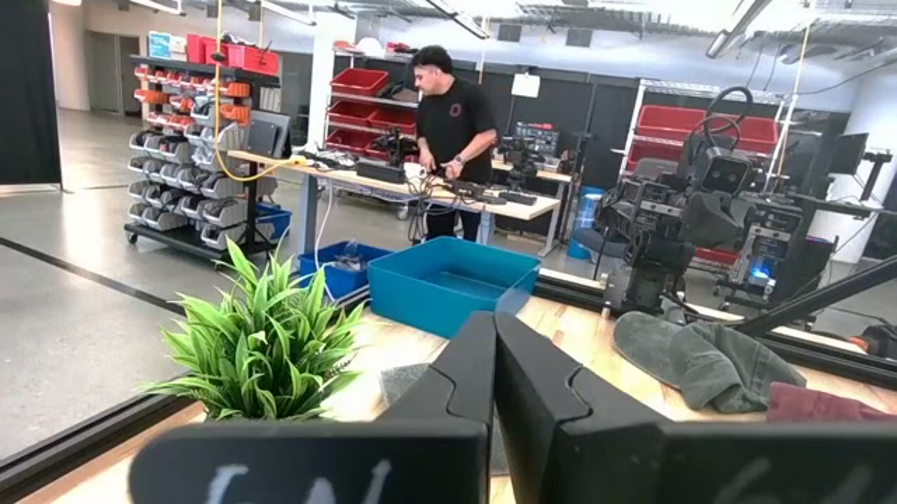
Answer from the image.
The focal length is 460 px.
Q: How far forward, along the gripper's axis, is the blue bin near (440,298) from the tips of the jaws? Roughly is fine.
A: 407 mm
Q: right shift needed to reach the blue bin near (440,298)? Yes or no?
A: no
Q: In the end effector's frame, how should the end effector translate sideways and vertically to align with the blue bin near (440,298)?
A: 26 mm left, then 183 mm down
